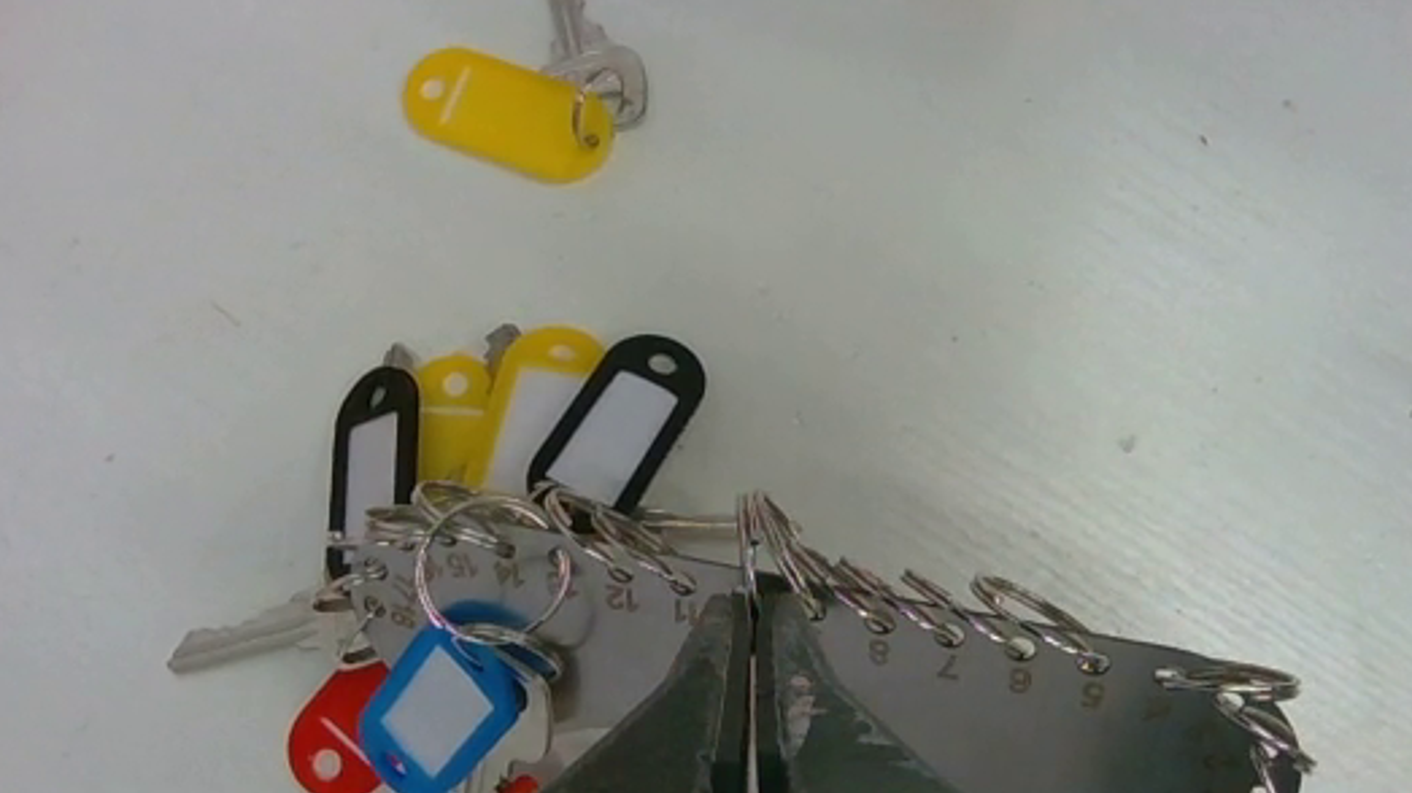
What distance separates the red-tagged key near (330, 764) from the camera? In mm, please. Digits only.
203
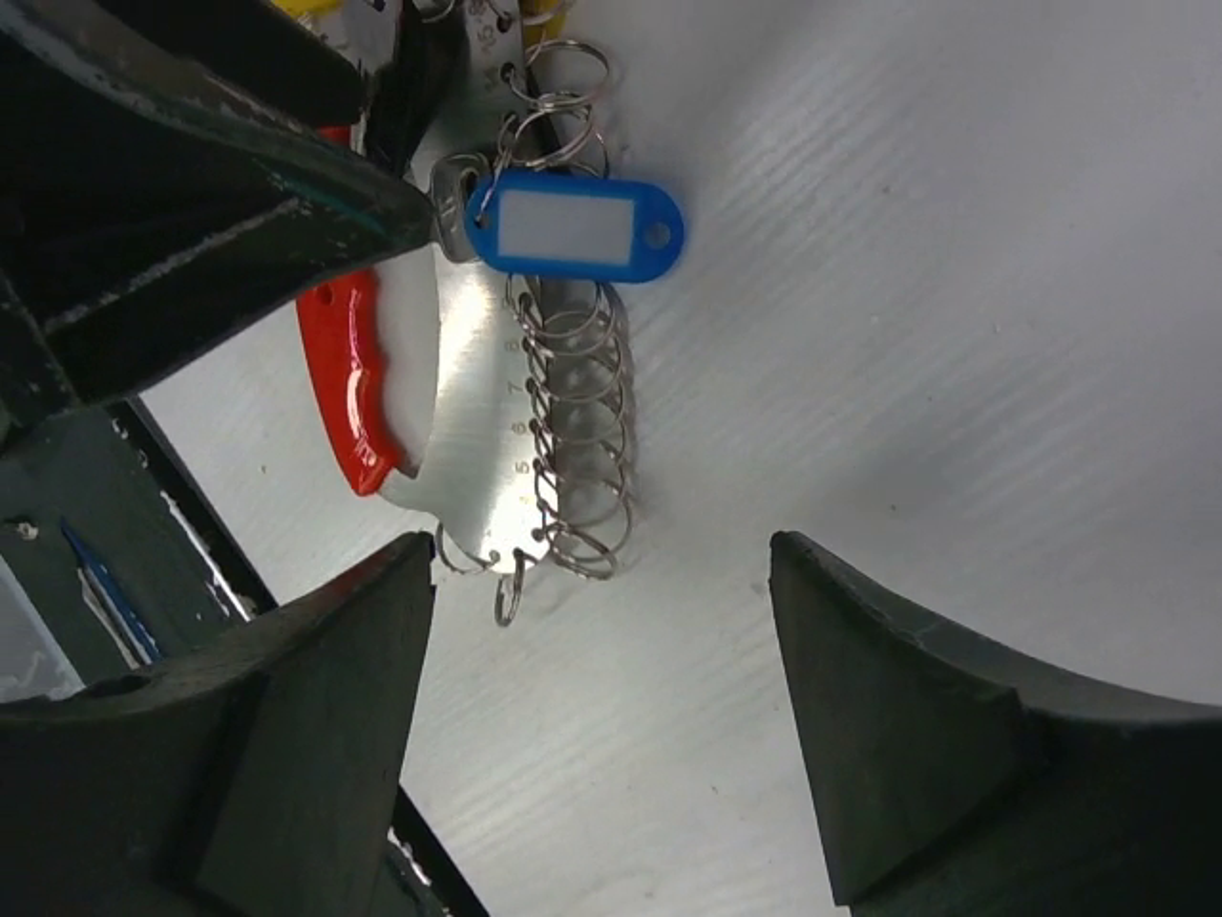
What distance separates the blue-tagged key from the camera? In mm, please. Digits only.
164
